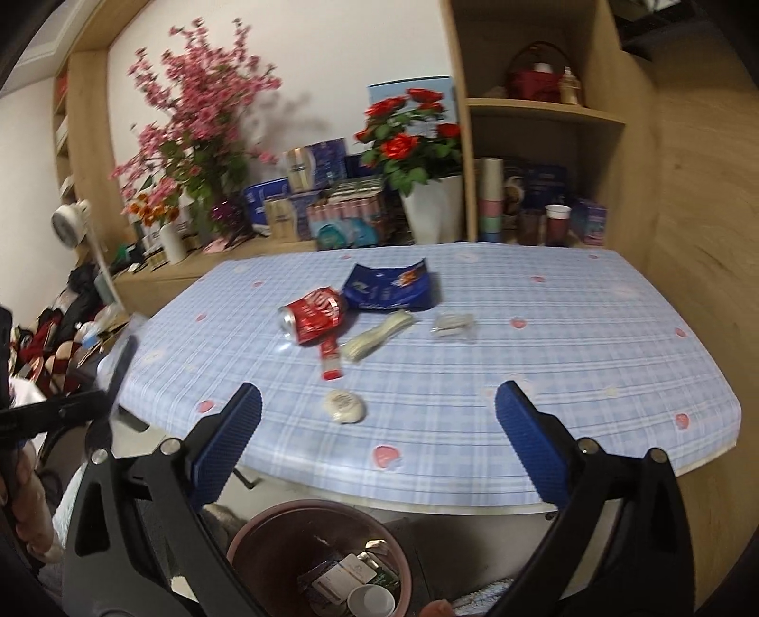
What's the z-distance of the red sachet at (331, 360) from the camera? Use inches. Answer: 15.2 in
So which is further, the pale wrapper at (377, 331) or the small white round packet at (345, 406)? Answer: The pale wrapper
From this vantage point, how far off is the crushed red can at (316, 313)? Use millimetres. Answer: 443 mm
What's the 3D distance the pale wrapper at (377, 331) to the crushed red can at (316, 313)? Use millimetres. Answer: 103 mm
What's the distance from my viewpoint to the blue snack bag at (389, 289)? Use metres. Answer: 0.516 m
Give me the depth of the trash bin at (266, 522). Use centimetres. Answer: 32.5 cm
